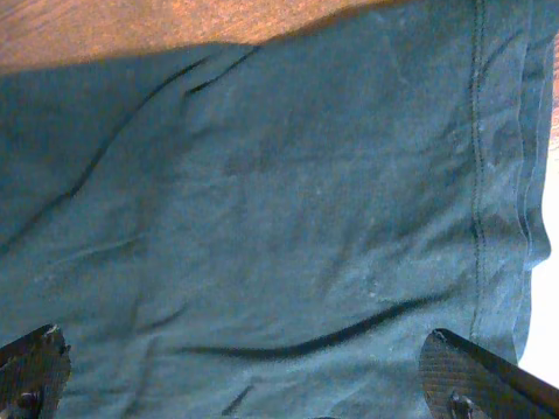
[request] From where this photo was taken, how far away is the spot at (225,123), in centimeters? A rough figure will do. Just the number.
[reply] 23
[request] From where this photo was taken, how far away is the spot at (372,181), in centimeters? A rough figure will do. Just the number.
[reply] 23
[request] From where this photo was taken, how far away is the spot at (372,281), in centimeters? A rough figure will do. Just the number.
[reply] 24
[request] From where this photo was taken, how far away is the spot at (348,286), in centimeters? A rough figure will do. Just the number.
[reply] 24
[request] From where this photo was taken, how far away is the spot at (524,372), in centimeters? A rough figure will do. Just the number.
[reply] 7
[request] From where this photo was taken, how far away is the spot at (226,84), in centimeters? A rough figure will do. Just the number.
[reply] 23
